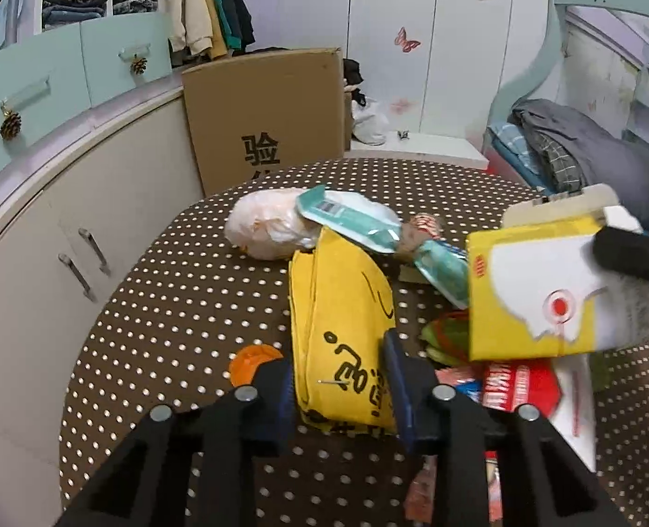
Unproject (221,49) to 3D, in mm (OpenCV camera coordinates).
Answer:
(-366, -725, 734)

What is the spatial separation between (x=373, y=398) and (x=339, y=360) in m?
0.020

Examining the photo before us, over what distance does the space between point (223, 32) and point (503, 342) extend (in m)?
1.092

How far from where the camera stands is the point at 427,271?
0.168 m

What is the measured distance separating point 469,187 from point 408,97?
3.992ft

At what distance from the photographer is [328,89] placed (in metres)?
0.635

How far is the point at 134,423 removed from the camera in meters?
0.117

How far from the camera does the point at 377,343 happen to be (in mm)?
115

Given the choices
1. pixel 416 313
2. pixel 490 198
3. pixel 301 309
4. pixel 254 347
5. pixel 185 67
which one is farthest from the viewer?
pixel 185 67

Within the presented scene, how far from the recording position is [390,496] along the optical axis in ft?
0.314

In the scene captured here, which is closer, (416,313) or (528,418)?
(528,418)

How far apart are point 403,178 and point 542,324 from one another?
0.789 feet

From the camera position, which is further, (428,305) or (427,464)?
(428,305)

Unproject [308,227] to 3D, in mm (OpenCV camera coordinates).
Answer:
(-10, -23, 178)

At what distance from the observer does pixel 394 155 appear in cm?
115.2

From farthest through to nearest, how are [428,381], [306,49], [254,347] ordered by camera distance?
1. [306,49]
2. [254,347]
3. [428,381]

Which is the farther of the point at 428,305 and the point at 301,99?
the point at 301,99

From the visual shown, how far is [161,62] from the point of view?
61.4 cm

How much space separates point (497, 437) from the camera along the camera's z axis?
5.7 centimetres

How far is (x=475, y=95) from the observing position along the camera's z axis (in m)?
1.145

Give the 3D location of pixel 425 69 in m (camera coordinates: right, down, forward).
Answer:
(0.478, -0.949, 1.107)

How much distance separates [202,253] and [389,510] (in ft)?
0.715

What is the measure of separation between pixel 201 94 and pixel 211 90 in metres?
0.034
